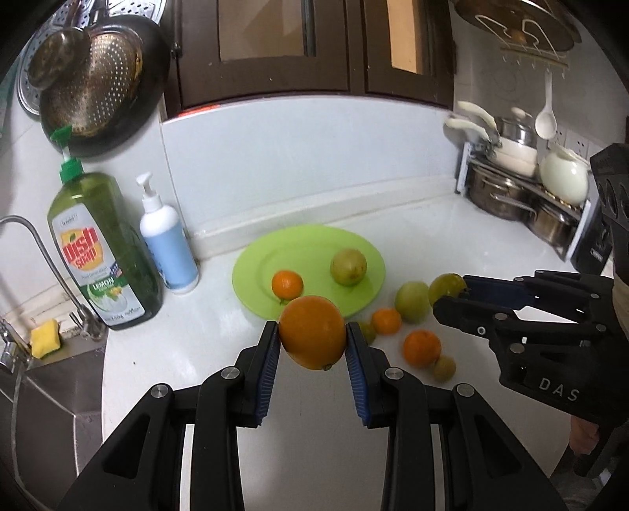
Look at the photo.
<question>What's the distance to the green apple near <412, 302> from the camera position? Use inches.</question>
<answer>10.4 in</answer>
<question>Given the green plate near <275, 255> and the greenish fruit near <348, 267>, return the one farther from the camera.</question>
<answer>The green plate</answer>
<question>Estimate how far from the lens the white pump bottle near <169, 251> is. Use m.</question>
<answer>0.289 m</answer>
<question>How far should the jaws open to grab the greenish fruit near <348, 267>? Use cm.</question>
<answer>4.8 cm</answer>
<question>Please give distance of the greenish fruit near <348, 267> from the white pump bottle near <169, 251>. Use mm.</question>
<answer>242 mm</answer>
